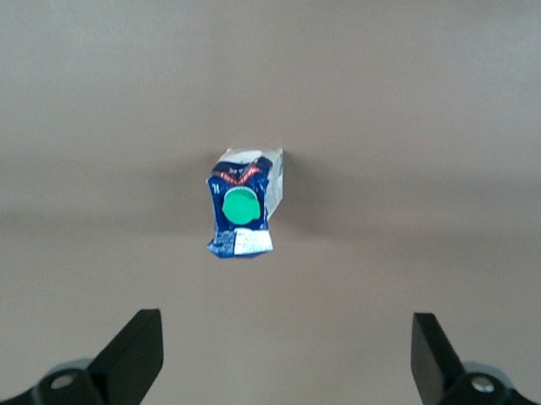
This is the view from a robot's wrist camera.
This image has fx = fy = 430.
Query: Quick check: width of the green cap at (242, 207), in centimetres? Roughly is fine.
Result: 3 cm
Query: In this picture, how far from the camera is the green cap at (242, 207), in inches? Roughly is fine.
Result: 16 in
